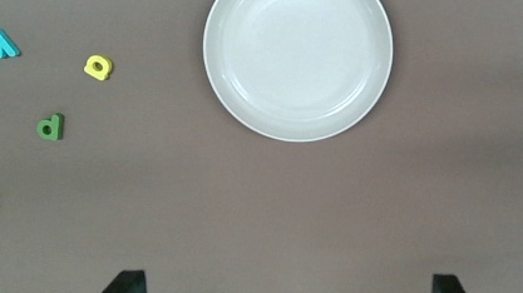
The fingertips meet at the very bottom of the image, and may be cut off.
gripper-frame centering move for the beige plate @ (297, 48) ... left by 16 mm / up by 82 mm
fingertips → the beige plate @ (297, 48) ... 386 mm
